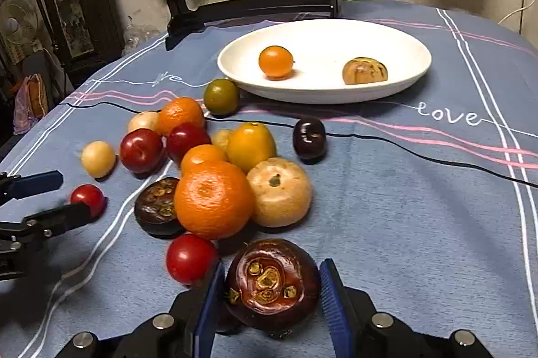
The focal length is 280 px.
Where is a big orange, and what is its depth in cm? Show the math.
Location: (214, 199)
Edge pixels: (177, 217), (249, 185)
Size in pixels = sqrt((249 - 177)^2 + (217 - 185)^2) = 79 px
True size: about 4.4 cm
Distance from the camera = focal length * true size / size in pixels = 280 * 4.4 / 79 = 15.6 cm
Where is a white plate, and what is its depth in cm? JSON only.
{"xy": [322, 45], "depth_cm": 35.9}
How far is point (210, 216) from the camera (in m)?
0.143
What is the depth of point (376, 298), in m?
0.135
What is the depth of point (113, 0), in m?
1.147
